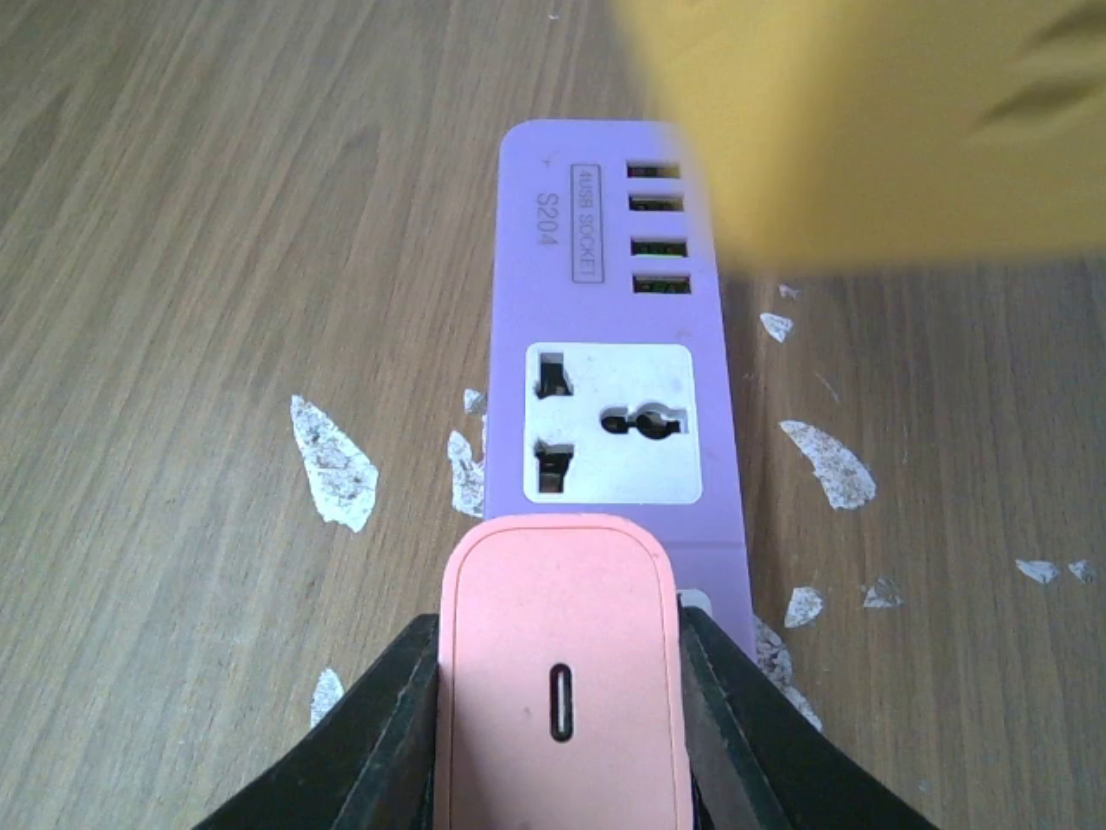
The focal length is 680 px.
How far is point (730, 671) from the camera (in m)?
0.07
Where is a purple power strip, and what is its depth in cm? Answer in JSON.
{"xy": [600, 197], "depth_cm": 15.3}
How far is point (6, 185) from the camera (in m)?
0.18
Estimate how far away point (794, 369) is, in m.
0.17
